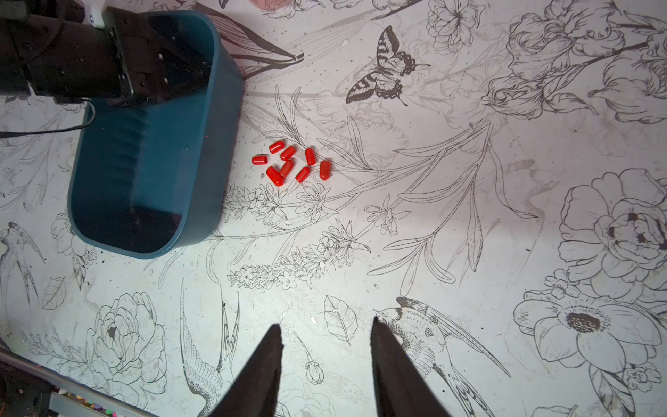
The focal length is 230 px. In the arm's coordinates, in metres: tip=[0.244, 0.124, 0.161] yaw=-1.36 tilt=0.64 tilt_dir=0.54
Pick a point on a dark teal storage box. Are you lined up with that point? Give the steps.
Dark teal storage box: at (154, 154)
Going straight down, the gripper lands at: (364, 277)
Gap right in the image ≈ -0.283 m
Gap up in the image ≈ 0.143 m
Image right, in the arm's axes = (cos(yaw), sin(yaw)) = (cos(-1.36), sin(-1.36)) = (0.209, -0.978)
Image up, in the arm's axes = (-sin(yaw), cos(yaw)) = (0.978, 0.209)
Move = gap right × image right + gap up × image up = -0.283 × (0.209, -0.978) + 0.143 × (0.978, 0.209) = (0.081, 0.307) m
Goal = tip + move = (0.244, 0.124) + (0.081, 0.307) = (0.325, 0.431) m
Distance to move = √(0.081² + 0.307²) = 0.318 m
Lined up (within 0.02 m)? 0.318 ≥ 0.02, so no
